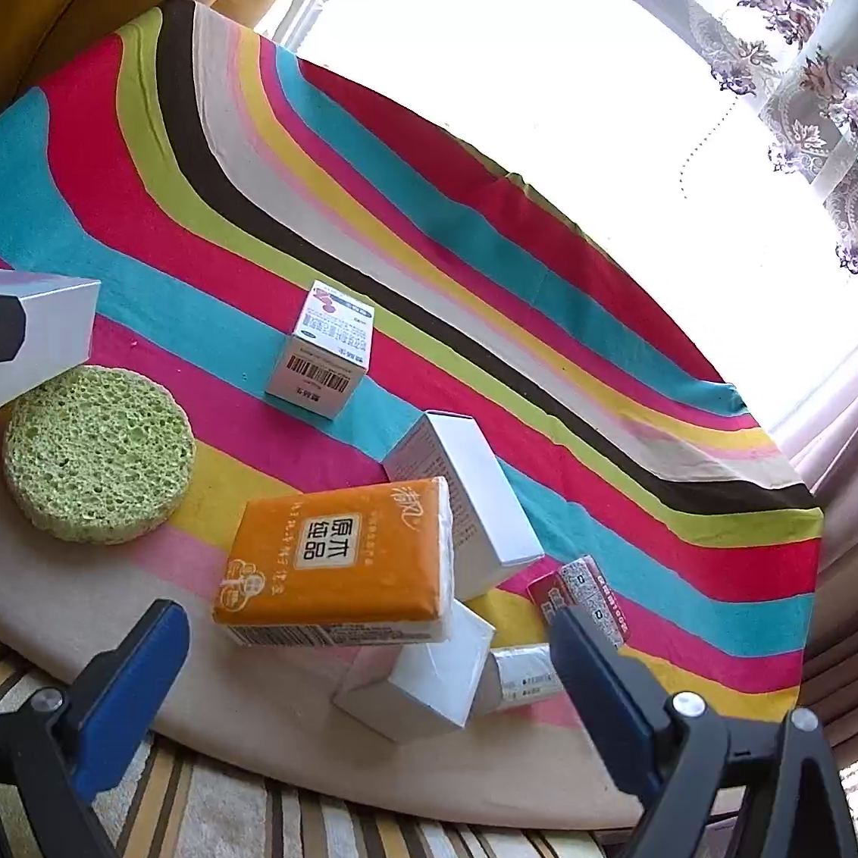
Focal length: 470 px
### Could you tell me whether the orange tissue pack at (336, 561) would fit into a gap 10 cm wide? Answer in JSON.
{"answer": true}

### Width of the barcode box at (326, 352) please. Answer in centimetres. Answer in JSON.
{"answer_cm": 3.9}

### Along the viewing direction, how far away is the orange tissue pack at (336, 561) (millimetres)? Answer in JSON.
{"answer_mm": 134}

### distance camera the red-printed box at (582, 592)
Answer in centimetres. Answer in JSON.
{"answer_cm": 21.7}

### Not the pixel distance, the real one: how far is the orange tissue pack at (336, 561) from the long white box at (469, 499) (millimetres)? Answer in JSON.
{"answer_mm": 80}

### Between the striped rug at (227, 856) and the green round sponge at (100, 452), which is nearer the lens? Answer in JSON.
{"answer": "striped rug"}

